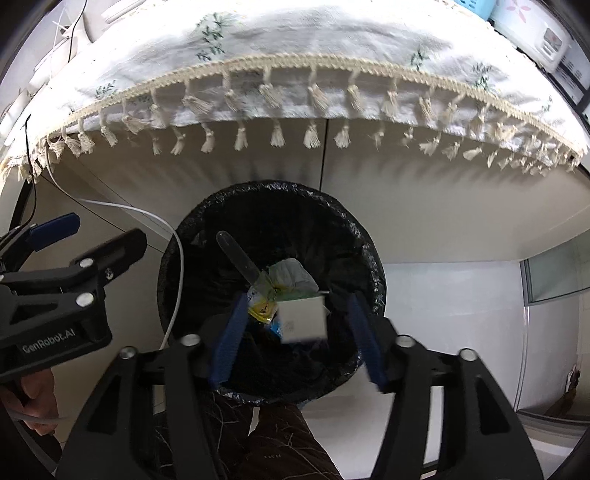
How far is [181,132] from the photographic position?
172 mm

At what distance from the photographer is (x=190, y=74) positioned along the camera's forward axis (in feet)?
0.38

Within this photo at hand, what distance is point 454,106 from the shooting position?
129 millimetres

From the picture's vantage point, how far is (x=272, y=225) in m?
0.36

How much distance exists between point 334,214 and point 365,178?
3.01 inches

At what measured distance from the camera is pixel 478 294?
2.697 feet

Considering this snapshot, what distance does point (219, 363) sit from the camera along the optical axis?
0.07 m

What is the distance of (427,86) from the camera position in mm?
120

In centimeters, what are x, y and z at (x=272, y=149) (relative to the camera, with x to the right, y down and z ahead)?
(-3.4, -10.8, 25.5)

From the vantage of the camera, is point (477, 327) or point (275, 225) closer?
point (275, 225)

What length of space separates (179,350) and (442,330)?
103.5 cm

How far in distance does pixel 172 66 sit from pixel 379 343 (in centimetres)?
20.4

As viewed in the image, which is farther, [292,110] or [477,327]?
[477,327]

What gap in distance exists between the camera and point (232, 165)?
284 mm

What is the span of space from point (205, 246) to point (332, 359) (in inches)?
9.12

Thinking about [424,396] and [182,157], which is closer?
[424,396]

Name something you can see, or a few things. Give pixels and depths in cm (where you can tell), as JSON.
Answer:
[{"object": "pale floor", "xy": [442, 295], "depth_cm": 83.1}, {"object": "glass panel", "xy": [553, 273]}, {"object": "blurred white-faced medicine box", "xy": [302, 319]}, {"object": "clear plastic tube", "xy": [236, 254]}, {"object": "dark patterned trouser leg", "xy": [280, 439]}]

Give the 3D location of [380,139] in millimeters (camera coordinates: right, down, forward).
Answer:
(73, -92, 184)
